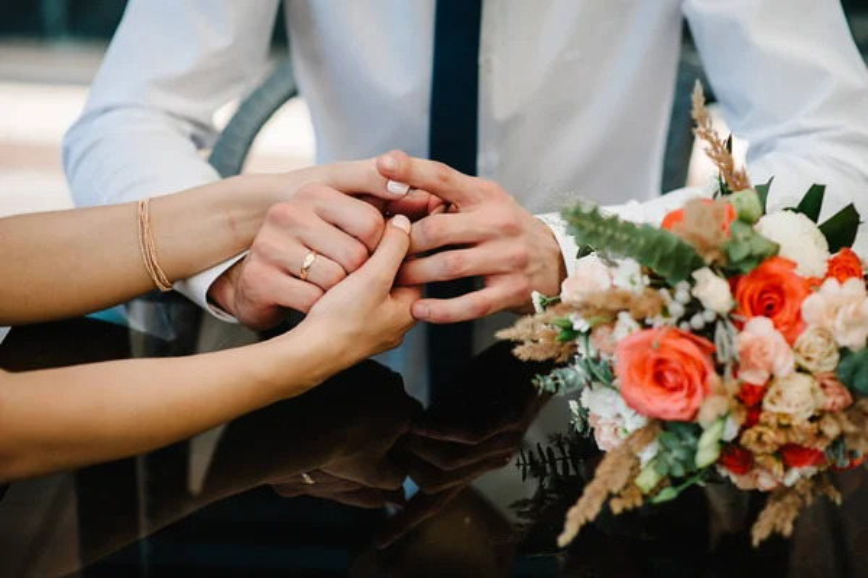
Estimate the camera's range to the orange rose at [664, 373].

about 78.5 centimetres

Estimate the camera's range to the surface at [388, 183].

about 108.0 centimetres

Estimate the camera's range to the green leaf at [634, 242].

about 77.5 centimetres

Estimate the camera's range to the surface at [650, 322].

about 80.8 centimetres

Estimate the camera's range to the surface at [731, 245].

about 79.0 centimetres

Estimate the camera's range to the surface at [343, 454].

about 89.5 centimetres

